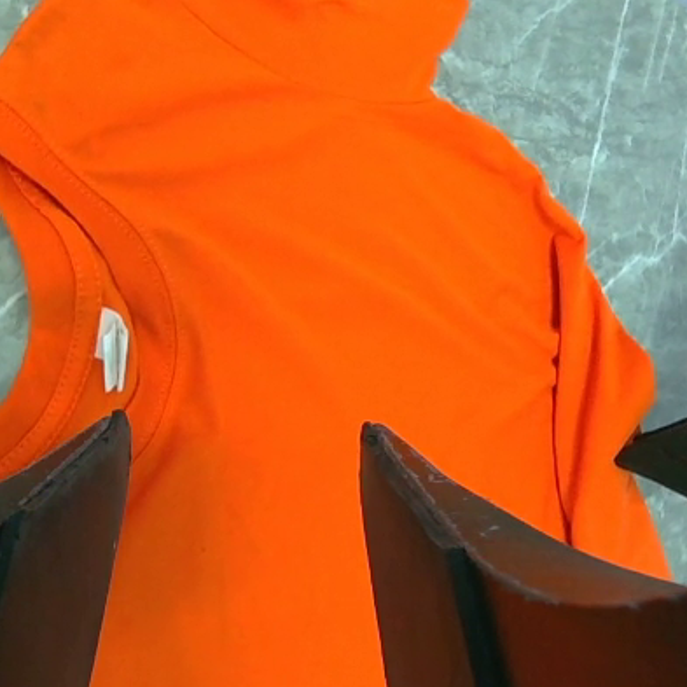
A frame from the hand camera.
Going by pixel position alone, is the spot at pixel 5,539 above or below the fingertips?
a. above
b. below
b
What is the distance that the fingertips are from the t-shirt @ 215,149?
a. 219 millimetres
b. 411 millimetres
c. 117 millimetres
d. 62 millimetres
a
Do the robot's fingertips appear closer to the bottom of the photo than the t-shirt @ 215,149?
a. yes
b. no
a
